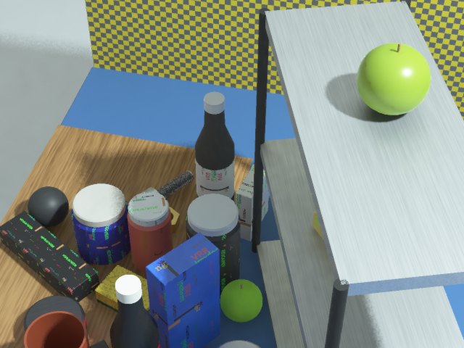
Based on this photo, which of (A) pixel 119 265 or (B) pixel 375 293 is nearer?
(B) pixel 375 293

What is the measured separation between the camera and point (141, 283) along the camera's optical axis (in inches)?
50.13

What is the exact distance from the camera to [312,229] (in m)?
1.08

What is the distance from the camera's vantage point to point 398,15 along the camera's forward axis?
1041 millimetres

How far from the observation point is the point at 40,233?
1.33 meters

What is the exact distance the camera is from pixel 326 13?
1043 mm

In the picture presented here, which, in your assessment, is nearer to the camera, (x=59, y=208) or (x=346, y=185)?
(x=346, y=185)

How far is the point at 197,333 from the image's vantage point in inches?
47.05

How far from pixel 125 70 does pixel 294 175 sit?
66.8 cm

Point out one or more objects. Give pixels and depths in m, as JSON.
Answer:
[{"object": "box", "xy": [48, 257], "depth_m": 1.298}, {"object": "bottle", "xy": [214, 151], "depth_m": 1.295}]

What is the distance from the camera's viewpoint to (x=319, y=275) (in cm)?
103.1

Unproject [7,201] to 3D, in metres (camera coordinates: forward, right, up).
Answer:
(2.345, -0.603, -0.073)

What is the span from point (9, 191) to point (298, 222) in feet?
4.77

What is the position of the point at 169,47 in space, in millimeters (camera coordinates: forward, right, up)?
(1650, -119, 239)

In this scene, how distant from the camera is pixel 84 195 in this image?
1.30 meters

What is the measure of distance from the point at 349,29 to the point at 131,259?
0.53 metres

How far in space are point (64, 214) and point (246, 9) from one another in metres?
0.49

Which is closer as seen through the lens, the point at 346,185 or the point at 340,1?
the point at 346,185
